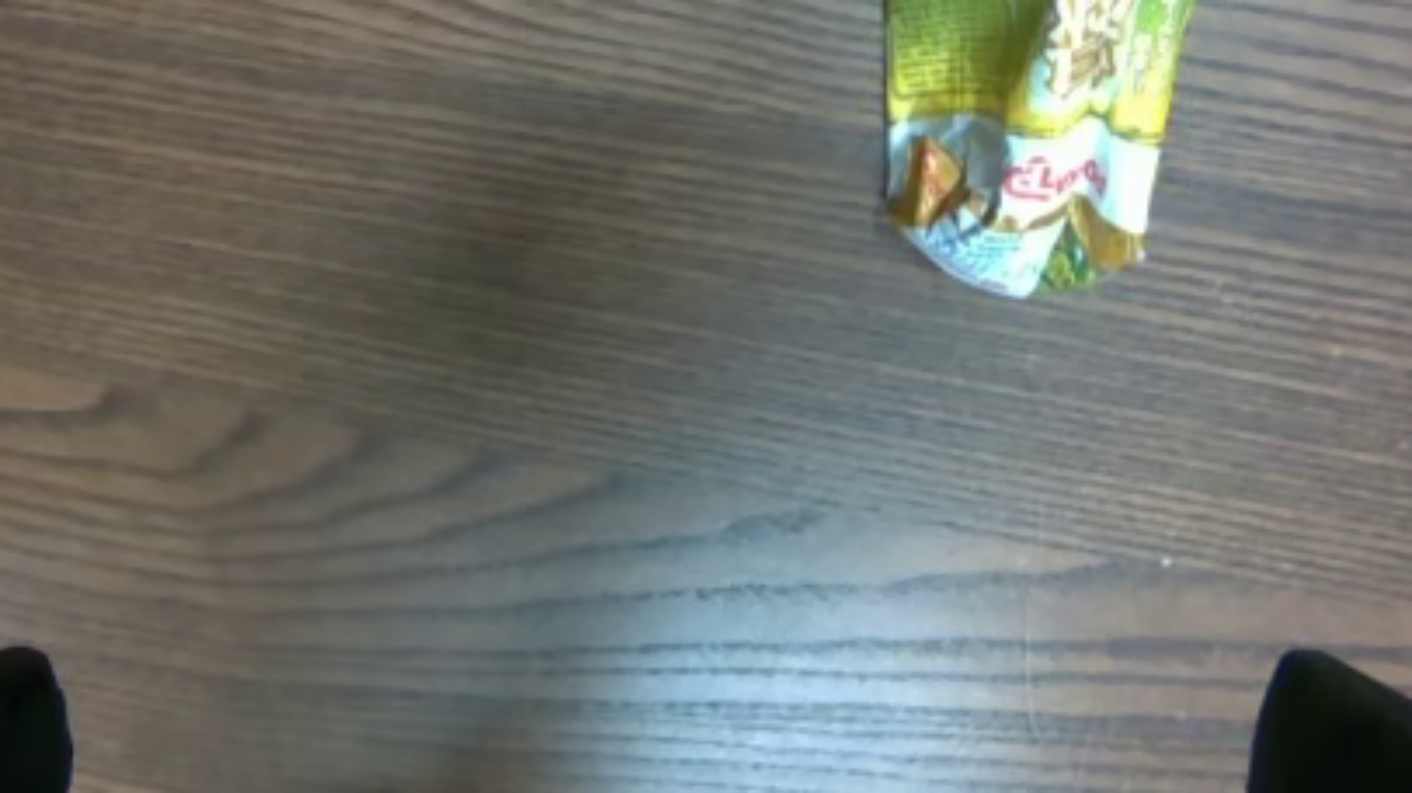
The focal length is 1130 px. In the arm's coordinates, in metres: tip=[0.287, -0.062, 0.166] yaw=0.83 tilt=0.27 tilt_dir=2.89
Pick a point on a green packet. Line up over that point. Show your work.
Green packet: at (1055, 1)
Going straight down, the gripper lands at: (736, 299)
Offset right in the image ≈ 0.057 m
Offset up in the image ≈ 0.065 m
Image right, in the arm's axes = (cos(yaw), sin(yaw)) = (cos(0.83), sin(0.83)) = (0.675, 0.738)
Image up, in the arm's axes = (-sin(yaw), cos(yaw)) = (-0.738, 0.675)
Move = offset right * image right + offset up * image up = 0.057 * (0.675, 0.738) + 0.065 * (-0.738, 0.675) = (-0.009, 0.086) m
Goal = tip + move = (0.287, -0.062) + (-0.009, 0.086) = (0.278, 0.024) m
Distance to move = sqrt((-0.009)^2 + 0.086^2) = 0.086 m
Lined up before the move (within 0.02 m)? 0.086 >= 0.02, so no
